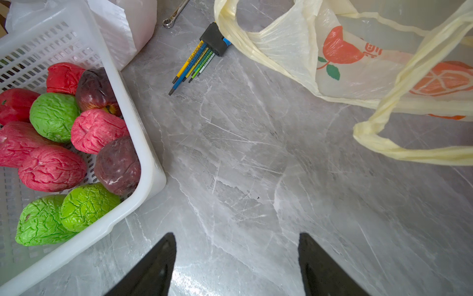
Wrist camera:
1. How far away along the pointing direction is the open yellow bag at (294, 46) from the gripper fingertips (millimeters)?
about 163 mm
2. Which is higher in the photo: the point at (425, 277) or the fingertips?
the fingertips
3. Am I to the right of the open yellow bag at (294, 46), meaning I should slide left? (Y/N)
N
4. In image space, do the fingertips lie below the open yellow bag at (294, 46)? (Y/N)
Y
